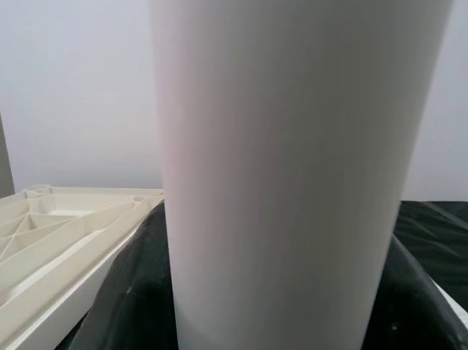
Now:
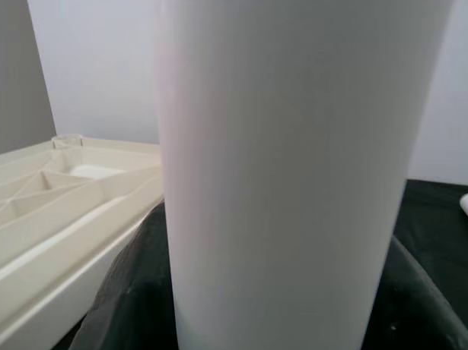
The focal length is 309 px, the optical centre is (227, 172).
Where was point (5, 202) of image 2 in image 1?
[10, 238]
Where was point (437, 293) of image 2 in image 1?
on the gripper
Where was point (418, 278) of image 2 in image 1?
on the gripper
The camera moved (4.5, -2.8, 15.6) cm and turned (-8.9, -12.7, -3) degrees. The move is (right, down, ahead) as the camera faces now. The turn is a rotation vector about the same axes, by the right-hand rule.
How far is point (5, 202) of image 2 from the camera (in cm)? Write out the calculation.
Same point in image 1: (10, 238)
Lens distortion: small
Without the rotation = (10, 238) rotated by (8.9, 12.7, 3) degrees = (101, 176)
Parallax in x = 101 - 5 = 96 px
Pixels from centre = 101 - 227 = -126 px
Depth = (focal length · move right - pixels from centre · move ahead) / parallax = (309 · 4.5 - (-126) · 15.6) / 96 = (1390.5 - (-1965.6)) / 96 = 3356.1 / 96 = 35.0 cm
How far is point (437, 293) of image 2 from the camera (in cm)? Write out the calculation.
Same point in image 1: it moves with the camera, so can't triangulate
Depth ≈ 6.1 cm
